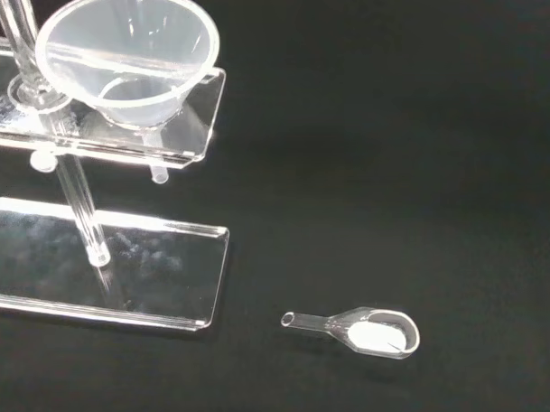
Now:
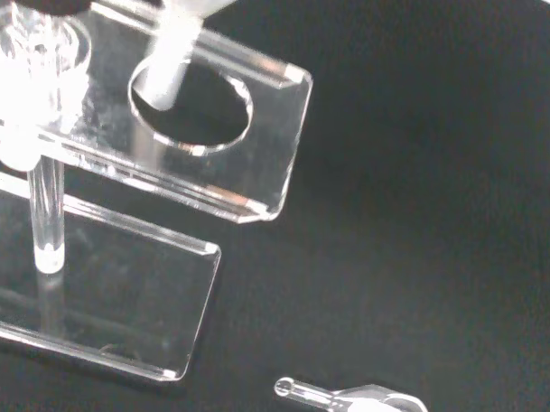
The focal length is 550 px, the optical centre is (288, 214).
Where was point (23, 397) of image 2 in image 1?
[93, 354]
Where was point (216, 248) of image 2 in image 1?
[225, 229]
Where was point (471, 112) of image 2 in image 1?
[438, 84]
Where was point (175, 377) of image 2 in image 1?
[204, 325]
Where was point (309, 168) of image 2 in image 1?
[295, 157]
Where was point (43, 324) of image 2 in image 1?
[102, 302]
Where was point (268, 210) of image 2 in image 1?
[196, 154]
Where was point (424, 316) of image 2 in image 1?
[409, 253]
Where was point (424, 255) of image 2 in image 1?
[405, 206]
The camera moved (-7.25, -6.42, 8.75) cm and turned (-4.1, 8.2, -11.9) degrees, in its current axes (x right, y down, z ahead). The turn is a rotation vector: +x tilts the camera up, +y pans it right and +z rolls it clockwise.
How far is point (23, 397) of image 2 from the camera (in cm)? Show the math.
In image 1: (93, 354)
Lens distortion: small
With the camera's turn undone = (93, 354) rotated by (4.1, -8.2, 11.9) degrees = (-20, 267)
Parallax in y = 267 - 397 = -130 px
Pixels from centre = 267 - 214 = 53 px
Depth = (focal length · move down - pixels from centre · move ahead) / parallax = (550 · (-6.42) - 53 · 8.75) / (-130) = (-3531 - 463.75) / (-130) = -3994.75 / (-130) = 30.7 cm
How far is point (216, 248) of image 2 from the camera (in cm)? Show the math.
In image 1: (225, 229)
Lens distortion: small
With the camera's turn undone = (225, 229) rotated by (4.1, -8.2, 11.9) degrees = (146, 168)
Parallax in y = 168 - 248 = -80 px
Pixels from centre = 168 - 214 = -46 px
Depth = (focal length · move down - pixels from centre · move ahead) / parallax = (550 · (-6.42) - (-46) · 8.75) / (-80) = (-3531 - (-402.5)) / (-80) = -3128.5 / (-80) = 39.1 cm
